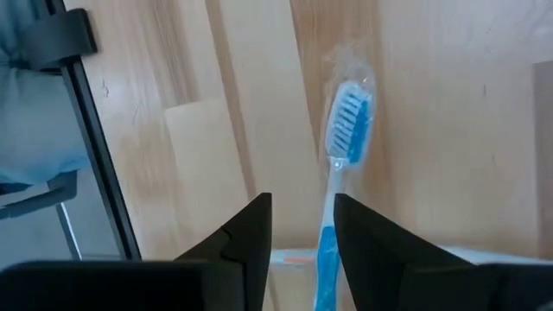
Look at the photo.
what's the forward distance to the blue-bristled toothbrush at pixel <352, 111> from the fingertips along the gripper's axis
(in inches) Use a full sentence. The fingertips would come level with the blue-bristled toothbrush at pixel <352, 111> after a forward move of 1.4 in.
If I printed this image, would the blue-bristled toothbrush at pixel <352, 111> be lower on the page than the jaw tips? No.
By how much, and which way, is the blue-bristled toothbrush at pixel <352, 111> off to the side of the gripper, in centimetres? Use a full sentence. Centering the tool tip on the blue-bristled toothbrush at pixel <352, 111> calls for a sideways translation of 2.4 cm right.
